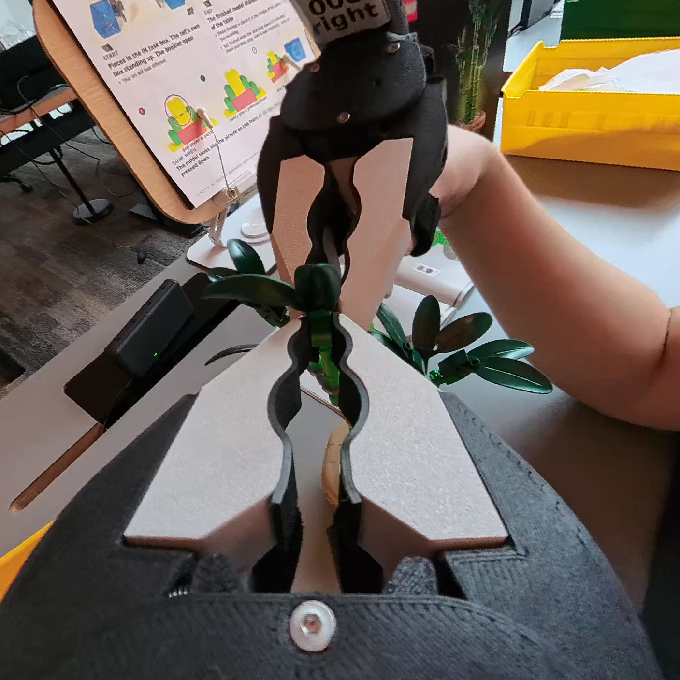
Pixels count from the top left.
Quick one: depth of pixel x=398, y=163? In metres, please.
Around 0.173 metres.
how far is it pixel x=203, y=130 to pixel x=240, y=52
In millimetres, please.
Best guess: 110 millimetres.
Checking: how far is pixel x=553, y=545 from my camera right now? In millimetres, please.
Maybe 63 millimetres.
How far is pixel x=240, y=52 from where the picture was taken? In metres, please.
The camera is 0.470 metres from pixel x=240, y=52.
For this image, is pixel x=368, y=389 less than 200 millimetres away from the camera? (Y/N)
Y
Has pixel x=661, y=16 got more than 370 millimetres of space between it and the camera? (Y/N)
Y
